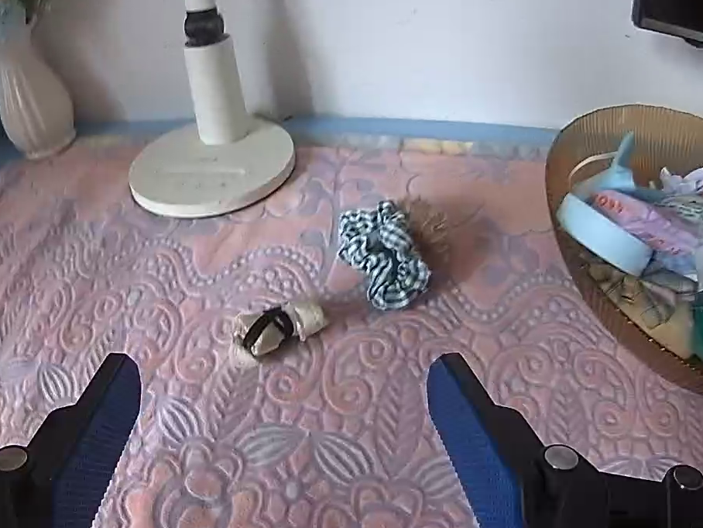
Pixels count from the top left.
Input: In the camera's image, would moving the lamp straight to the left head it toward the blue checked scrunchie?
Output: no
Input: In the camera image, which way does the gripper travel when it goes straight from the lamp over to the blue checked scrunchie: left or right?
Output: right
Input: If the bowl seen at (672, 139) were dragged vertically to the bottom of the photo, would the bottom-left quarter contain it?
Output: no
